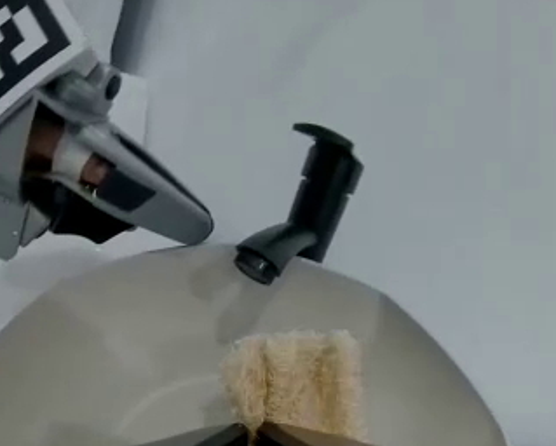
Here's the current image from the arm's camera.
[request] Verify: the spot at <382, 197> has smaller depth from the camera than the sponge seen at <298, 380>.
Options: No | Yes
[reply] No
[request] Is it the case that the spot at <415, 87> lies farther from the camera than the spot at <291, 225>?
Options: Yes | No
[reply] Yes
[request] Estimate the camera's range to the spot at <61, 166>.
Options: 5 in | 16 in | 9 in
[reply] 5 in
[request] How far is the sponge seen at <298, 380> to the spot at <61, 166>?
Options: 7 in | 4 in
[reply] 7 in
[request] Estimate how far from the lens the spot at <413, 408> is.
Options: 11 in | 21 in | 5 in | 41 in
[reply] 5 in
